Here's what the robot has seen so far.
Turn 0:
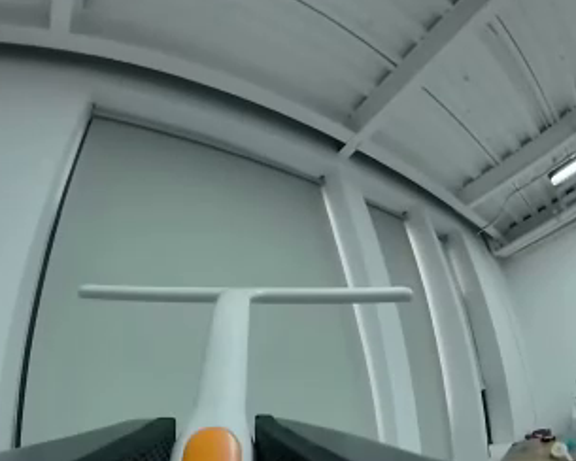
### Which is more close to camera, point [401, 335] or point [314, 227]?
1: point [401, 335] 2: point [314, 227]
1: point [401, 335]

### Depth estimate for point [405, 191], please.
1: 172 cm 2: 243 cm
2: 243 cm

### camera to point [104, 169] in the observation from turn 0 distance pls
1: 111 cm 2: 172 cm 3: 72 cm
1: 111 cm

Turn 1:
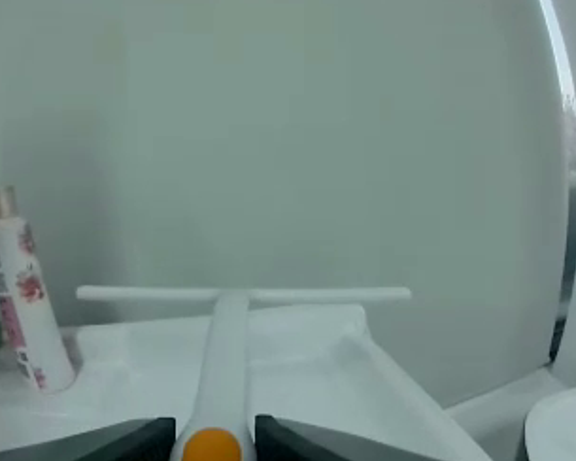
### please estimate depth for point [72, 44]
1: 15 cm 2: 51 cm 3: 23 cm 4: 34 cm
4: 34 cm

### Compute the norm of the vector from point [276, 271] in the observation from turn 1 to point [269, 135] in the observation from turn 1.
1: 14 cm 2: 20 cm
2: 20 cm

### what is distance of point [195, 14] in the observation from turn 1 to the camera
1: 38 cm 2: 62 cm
1: 38 cm

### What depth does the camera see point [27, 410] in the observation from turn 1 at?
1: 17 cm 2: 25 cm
1: 17 cm

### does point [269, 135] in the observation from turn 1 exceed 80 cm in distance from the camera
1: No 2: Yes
1: No

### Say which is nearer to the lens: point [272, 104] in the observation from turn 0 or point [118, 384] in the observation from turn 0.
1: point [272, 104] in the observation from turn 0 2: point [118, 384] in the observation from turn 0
2: point [118, 384] in the observation from turn 0

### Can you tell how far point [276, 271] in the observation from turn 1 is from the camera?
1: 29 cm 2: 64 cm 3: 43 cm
3: 43 cm

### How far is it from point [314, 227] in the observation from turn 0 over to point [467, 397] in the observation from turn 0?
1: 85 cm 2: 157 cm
2: 157 cm

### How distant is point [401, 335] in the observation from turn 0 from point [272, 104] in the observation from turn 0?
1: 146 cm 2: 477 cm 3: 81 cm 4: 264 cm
1: 146 cm

